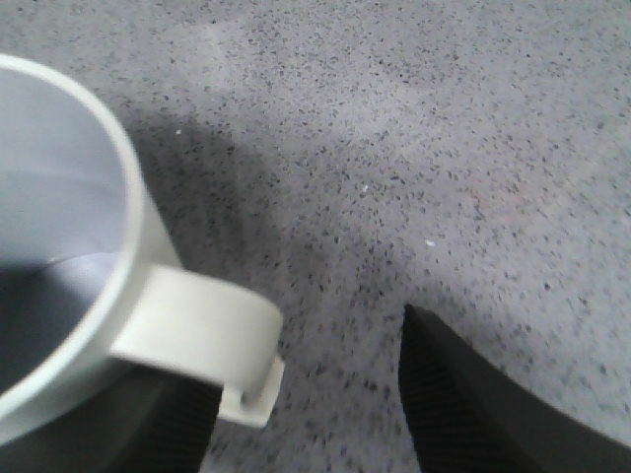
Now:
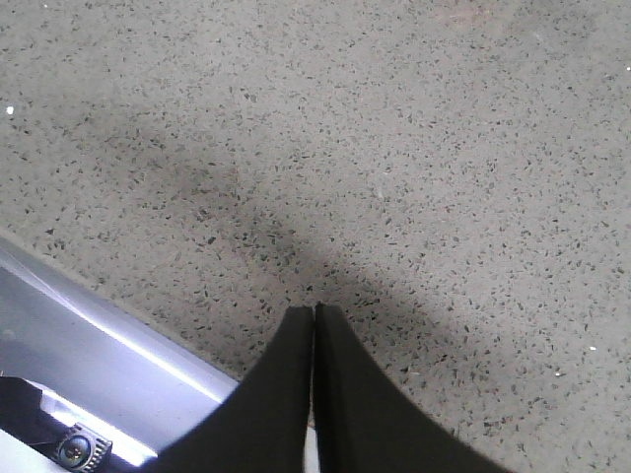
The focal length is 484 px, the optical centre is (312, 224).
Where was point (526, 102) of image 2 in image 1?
out of view
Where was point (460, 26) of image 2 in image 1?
out of view
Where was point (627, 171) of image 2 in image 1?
out of view
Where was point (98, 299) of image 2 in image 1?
out of view
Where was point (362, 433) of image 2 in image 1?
on the gripper
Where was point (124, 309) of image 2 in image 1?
out of view
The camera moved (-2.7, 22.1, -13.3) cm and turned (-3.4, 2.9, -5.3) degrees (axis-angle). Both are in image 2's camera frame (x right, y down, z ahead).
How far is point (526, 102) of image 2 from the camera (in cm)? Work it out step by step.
Same point in image 1: out of view, so can't triangulate
Depth by eye ≈ 27.2 cm
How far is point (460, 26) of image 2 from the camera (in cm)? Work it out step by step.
Same point in image 1: out of view, so can't triangulate
Depth by eye ≈ 29.0 cm
